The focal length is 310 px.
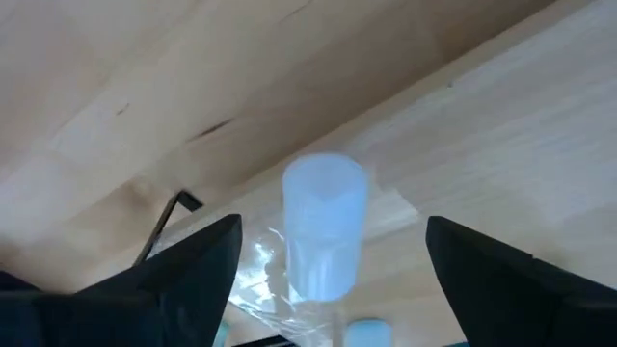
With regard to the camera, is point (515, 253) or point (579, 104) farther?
point (579, 104)

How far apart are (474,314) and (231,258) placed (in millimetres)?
68

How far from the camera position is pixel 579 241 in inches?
6.01

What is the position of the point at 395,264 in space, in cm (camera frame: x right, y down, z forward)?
(5.0, 5.1, 17.6)

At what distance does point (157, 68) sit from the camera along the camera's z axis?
0.519 feet

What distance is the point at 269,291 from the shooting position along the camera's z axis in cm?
20.5

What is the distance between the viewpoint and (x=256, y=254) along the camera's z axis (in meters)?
0.180

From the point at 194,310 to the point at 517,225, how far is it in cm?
14.9

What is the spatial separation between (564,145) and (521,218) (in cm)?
4.2

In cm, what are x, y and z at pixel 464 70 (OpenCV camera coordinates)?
(5.3, -3.5, 10.6)

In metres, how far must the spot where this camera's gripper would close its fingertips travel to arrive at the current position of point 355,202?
0.015

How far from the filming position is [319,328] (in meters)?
0.234

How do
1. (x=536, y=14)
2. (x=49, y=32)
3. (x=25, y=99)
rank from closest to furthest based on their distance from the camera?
(x=536, y=14)
(x=49, y=32)
(x=25, y=99)

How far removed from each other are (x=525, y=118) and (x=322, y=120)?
0.302ft

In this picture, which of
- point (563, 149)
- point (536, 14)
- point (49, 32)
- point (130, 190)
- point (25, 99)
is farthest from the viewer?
point (130, 190)

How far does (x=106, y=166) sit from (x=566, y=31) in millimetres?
240

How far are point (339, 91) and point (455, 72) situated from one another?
0.205ft

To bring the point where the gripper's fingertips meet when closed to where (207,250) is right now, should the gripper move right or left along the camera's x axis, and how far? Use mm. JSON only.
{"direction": "left", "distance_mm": 35}

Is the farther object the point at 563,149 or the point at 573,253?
the point at 573,253

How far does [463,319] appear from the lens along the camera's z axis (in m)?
0.086

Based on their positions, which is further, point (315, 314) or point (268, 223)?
point (315, 314)

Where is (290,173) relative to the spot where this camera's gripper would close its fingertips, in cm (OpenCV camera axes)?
(-1.7, -1.8, 1.4)

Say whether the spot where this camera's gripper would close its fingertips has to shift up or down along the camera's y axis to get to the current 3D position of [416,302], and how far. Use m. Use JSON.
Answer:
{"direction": "down", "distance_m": 0.064}

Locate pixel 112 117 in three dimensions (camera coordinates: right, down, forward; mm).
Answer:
(-112, -32, 179)

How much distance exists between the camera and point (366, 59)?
14.8 cm

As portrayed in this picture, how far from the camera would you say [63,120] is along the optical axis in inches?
7.17

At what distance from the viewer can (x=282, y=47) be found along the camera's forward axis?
14.7cm
